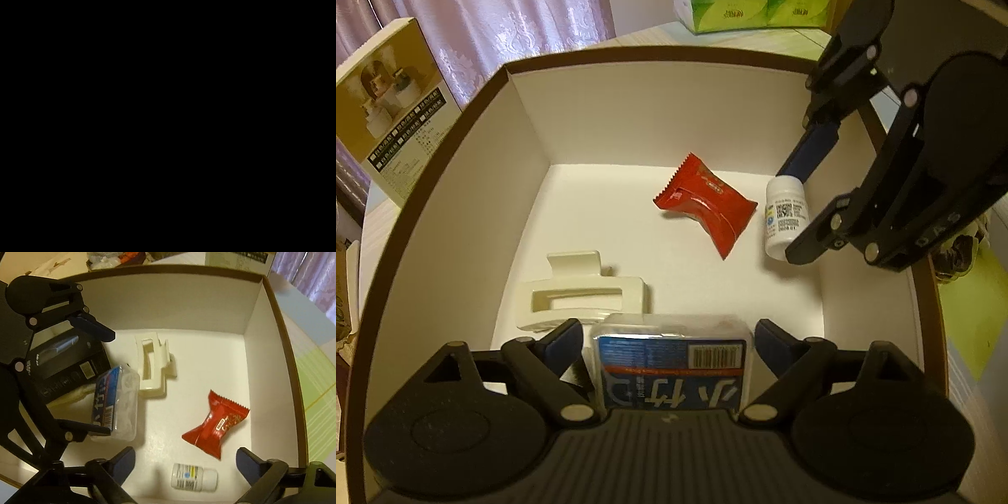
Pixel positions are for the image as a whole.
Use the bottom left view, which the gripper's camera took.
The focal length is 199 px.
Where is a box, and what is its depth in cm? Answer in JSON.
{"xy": [276, 307], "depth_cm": 16.6}
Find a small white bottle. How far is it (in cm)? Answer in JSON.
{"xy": [193, 477], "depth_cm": 19.1}
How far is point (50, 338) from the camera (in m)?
0.231
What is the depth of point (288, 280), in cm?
100.5
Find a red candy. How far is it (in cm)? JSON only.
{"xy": [216, 425], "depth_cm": 20.8}
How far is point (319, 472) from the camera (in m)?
0.073
